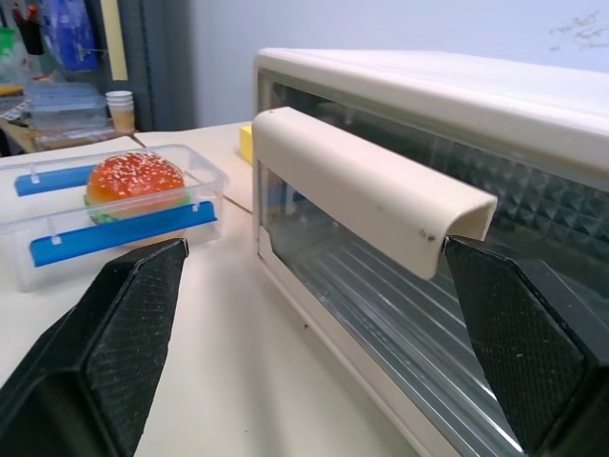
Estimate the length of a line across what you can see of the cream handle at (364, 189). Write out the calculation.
Actual size: about 3.3 cm
Edges: (348, 228), (383, 148)
Apparent size = sqrt((383 - 348)^2 + (228 - 148)^2) = 87 px
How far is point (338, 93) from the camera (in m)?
0.188
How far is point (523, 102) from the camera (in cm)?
11.8
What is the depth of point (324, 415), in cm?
22.6
